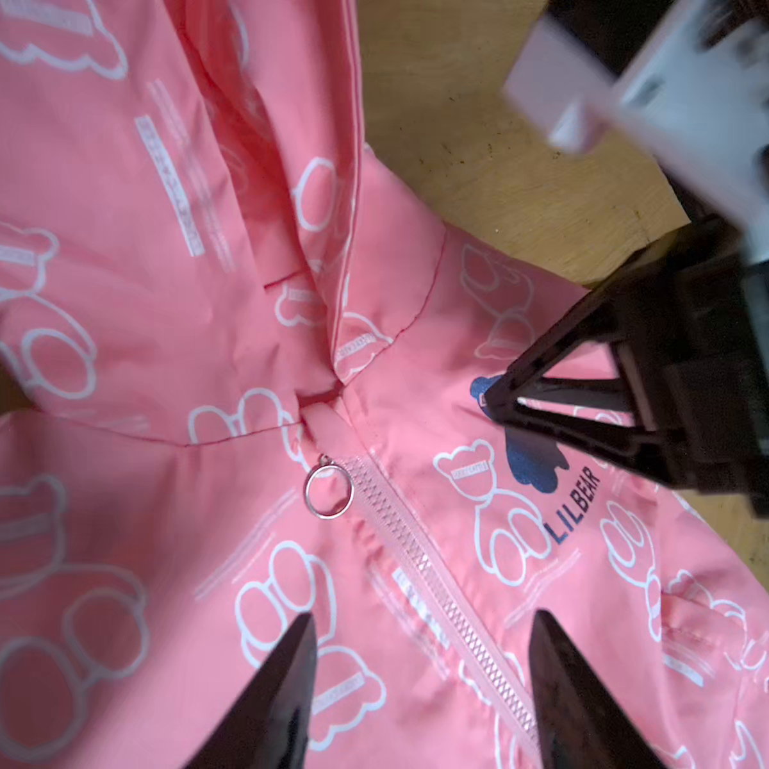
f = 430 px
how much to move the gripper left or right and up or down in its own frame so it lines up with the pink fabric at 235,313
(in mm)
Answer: left by 64 millimeters, up by 37 millimeters
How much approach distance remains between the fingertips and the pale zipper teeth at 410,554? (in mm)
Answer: 65 millimeters
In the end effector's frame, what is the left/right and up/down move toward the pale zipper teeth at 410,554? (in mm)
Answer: right by 2 millimeters, down by 50 millimeters
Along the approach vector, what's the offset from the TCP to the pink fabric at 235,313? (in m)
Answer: 0.093 meters
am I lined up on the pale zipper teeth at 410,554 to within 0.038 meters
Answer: no
